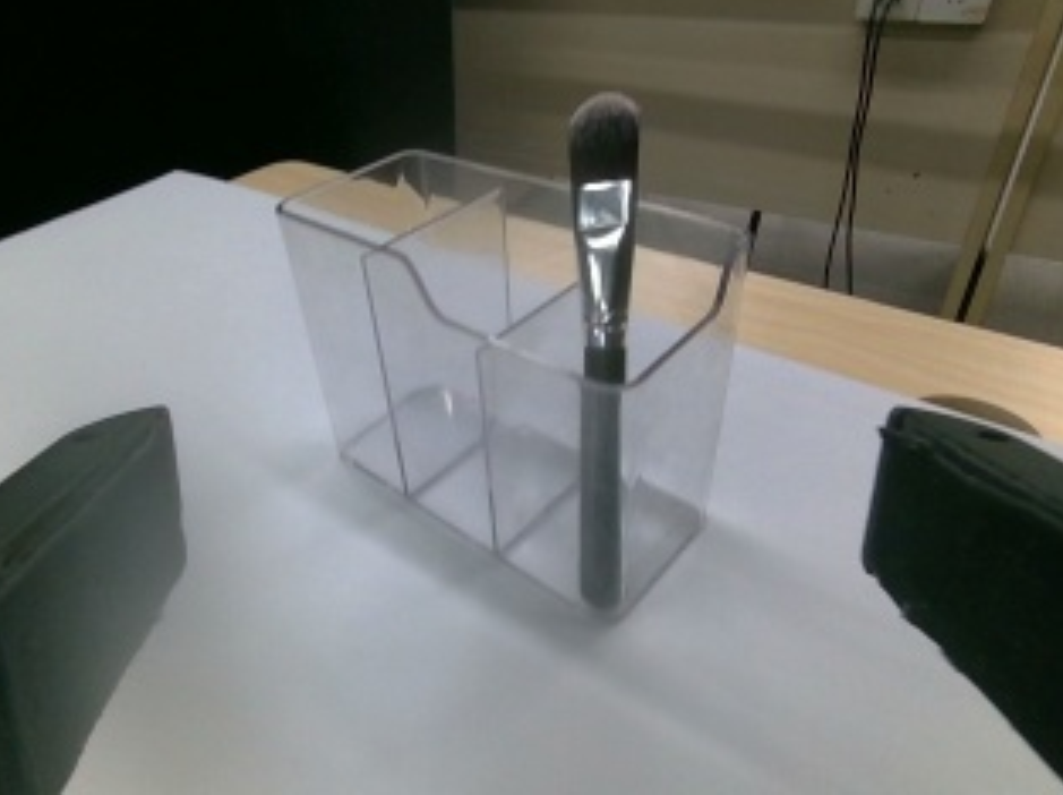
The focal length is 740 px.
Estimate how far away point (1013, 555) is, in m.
0.07
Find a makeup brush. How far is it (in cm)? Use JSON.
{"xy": [606, 117], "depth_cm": 19.7}
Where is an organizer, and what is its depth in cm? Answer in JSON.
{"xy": [429, 239], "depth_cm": 22.0}
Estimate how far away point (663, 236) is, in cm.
20.0
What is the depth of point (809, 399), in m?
0.28
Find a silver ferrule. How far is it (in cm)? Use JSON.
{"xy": [606, 195], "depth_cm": 20.1}
